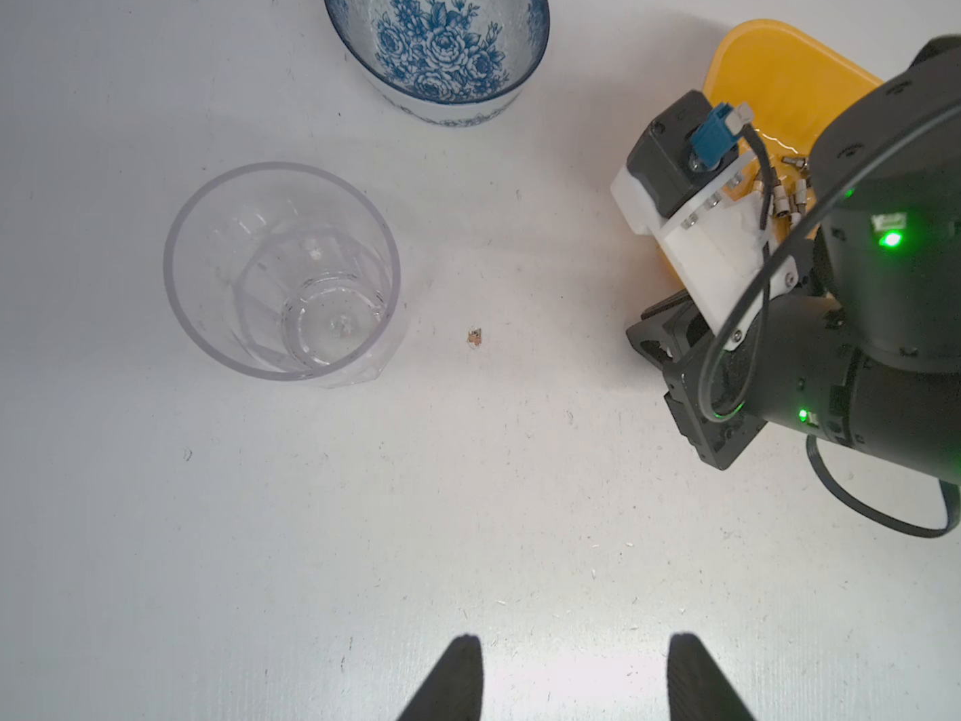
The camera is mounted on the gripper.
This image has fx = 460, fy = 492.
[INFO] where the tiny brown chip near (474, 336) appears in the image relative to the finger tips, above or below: Above.
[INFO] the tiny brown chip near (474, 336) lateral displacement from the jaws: 3.8 cm left.
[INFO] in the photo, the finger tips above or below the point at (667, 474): Below.
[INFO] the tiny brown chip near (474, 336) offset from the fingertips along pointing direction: 20.1 cm.
